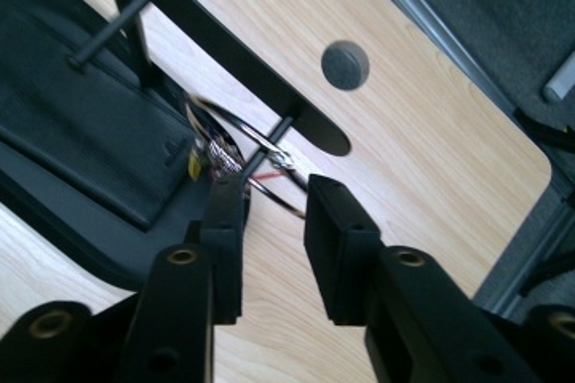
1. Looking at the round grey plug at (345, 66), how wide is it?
~47 millimetres
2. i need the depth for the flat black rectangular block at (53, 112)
~286 millimetres
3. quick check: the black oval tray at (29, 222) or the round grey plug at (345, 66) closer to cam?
the black oval tray
